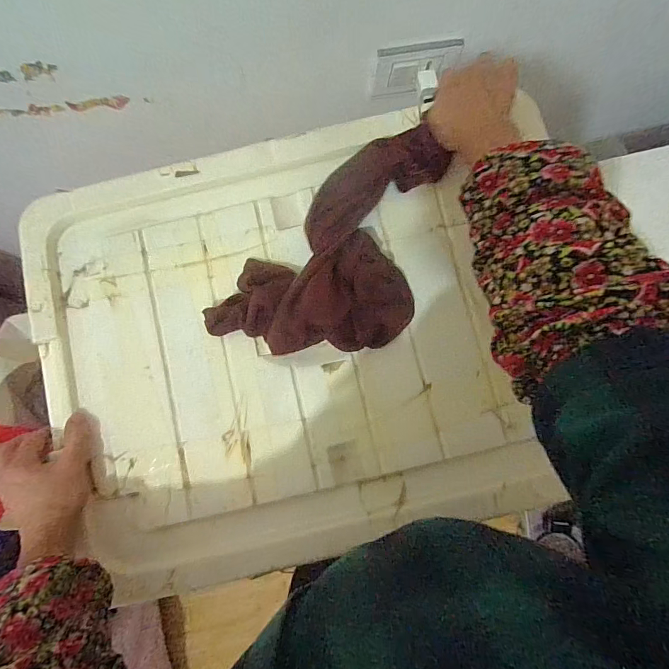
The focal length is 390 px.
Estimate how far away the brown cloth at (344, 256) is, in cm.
41.5
